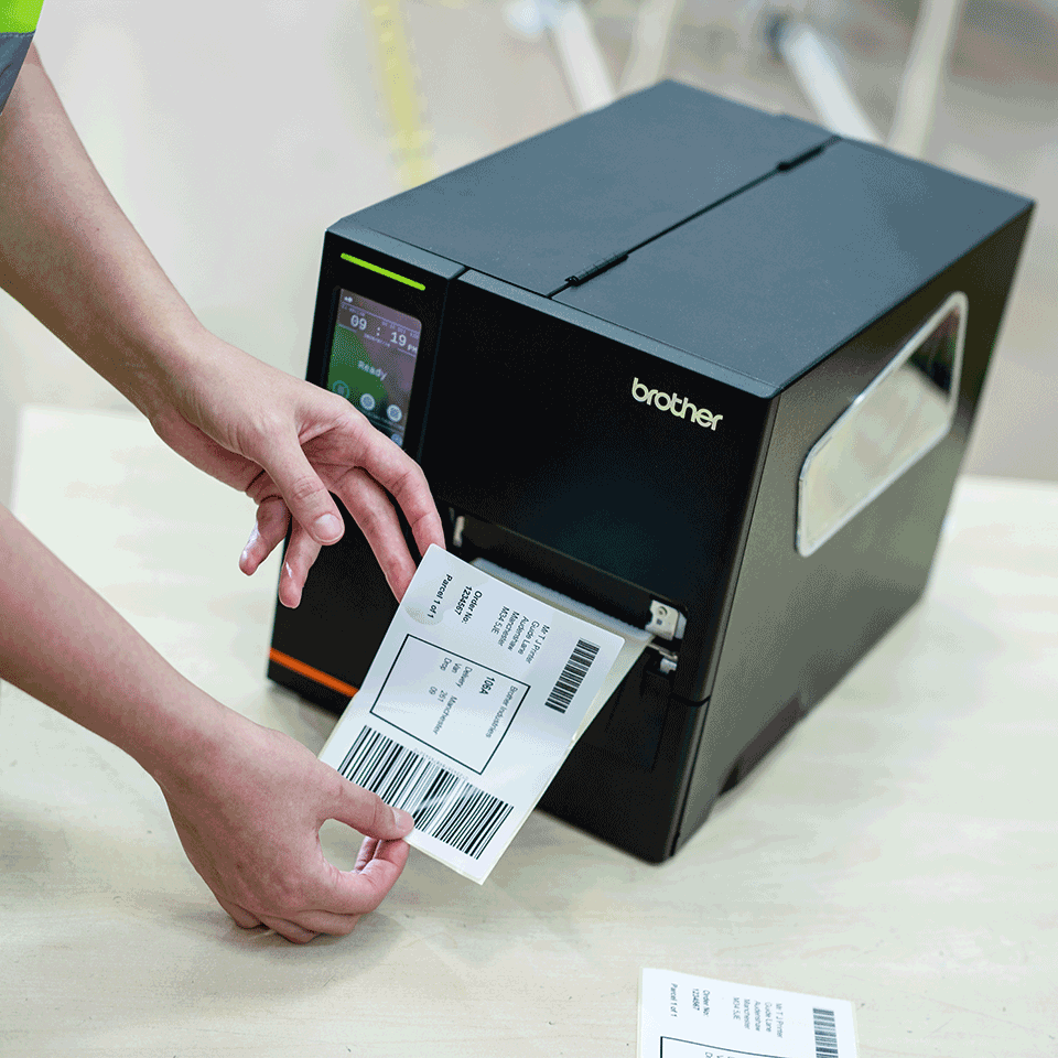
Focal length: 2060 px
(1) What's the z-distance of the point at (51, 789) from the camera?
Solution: Looks like 116.9cm.
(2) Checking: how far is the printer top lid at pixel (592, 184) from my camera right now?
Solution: The depth is 120.9cm.
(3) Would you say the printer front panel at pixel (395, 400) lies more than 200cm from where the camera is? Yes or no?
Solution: no
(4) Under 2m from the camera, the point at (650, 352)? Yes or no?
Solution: yes
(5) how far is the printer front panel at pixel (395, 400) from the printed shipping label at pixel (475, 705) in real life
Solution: roughly 17.5cm
